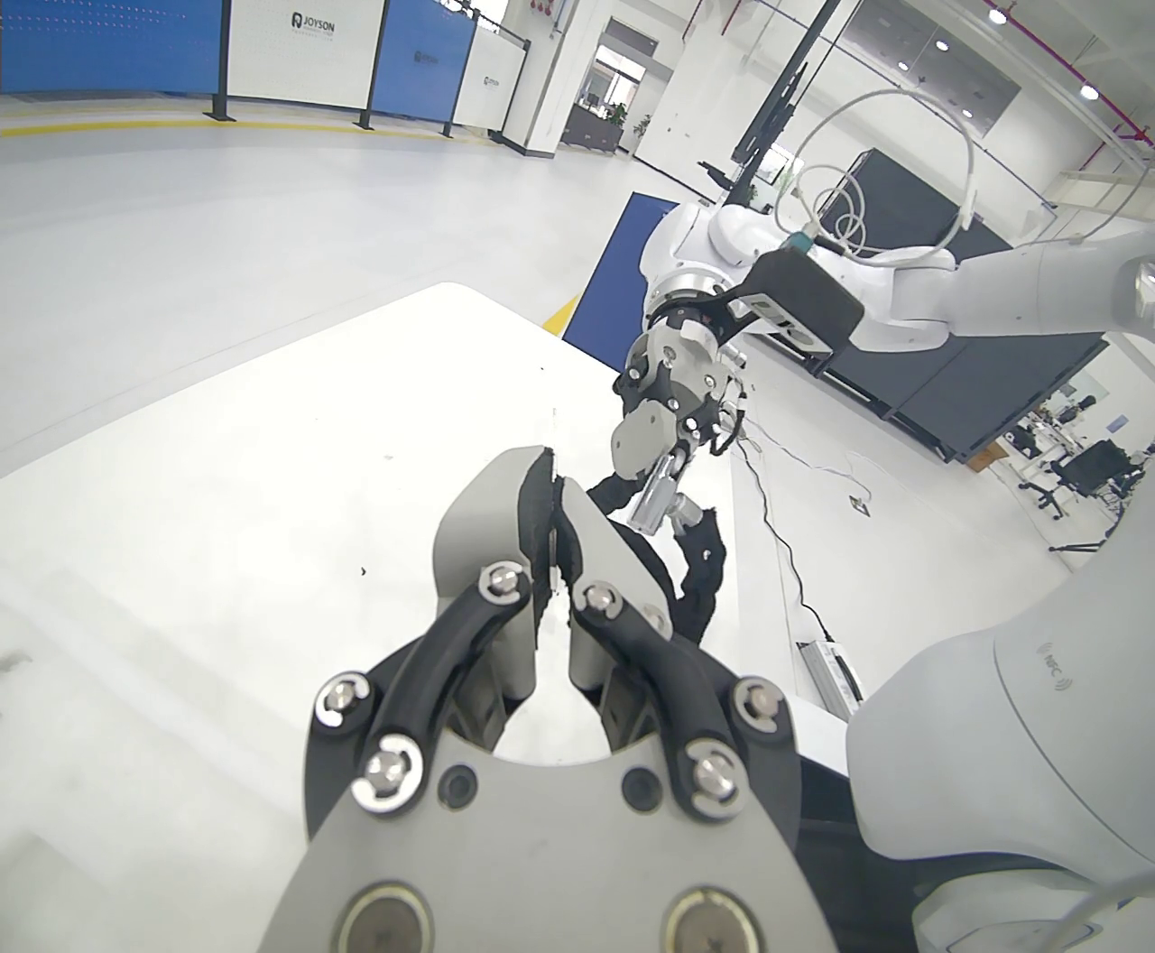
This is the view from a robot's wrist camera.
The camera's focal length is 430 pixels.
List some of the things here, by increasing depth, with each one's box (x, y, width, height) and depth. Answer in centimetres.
- blue partition panel: [562, 192, 115, 179], 122.3 cm
- white power strip: [798, 640, 66, 81], 125.2 cm
- white partition panel: [227, 0, 156, 109], 286.0 cm
- blue partition panel: [371, 0, 104, 122], 362.4 cm
- cardboard box: [966, 442, 43, 30], 410.5 cm
- white partition panel: [452, 27, 73, 103], 442.1 cm
- dark gray cabinet: [561, 104, 62, 49], 594.9 cm

